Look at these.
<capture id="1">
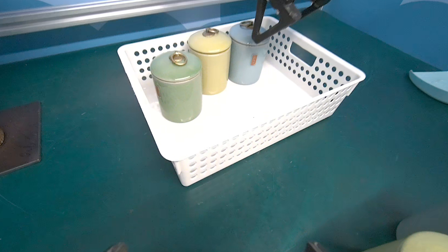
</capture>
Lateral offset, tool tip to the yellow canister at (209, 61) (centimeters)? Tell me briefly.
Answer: That's 1.5 centimetres to the left.
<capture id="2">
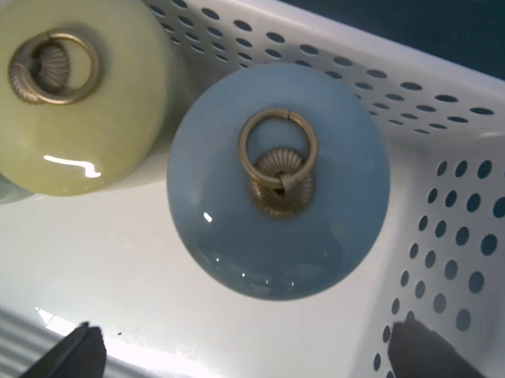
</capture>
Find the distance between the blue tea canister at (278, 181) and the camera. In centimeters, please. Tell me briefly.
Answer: I'd say 9.4 centimetres.
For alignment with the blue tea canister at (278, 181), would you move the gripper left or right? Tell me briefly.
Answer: My answer: right.
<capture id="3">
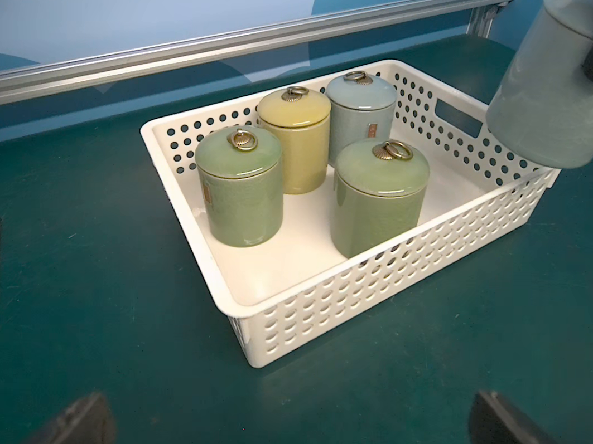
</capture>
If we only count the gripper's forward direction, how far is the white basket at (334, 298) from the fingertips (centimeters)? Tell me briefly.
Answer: Around 13.7 centimetres forward.
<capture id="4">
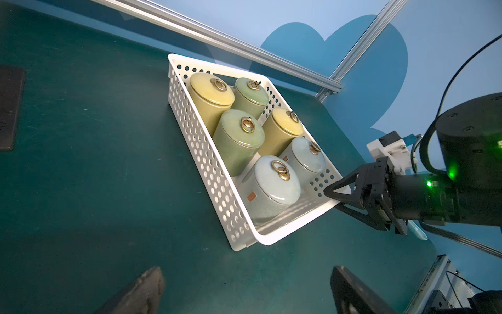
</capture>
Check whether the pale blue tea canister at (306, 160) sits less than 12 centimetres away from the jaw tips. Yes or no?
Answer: no
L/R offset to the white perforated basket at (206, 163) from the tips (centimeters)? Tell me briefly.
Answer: My estimate is 6.2 centimetres to the left.
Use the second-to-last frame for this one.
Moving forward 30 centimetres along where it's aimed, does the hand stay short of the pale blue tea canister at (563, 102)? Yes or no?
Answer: no
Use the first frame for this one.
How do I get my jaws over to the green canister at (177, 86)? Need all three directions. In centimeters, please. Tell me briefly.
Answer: It's 5.8 centimetres to the left, 3.5 centimetres up and 20.3 centimetres forward.
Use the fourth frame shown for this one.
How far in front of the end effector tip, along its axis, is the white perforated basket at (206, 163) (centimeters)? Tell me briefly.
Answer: About 17.3 centimetres along the axis.
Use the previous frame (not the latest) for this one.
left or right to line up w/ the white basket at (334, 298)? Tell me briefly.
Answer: Right, as far as I can tell.
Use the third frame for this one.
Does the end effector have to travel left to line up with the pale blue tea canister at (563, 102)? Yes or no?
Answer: no
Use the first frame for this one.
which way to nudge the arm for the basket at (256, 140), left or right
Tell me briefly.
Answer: Right.
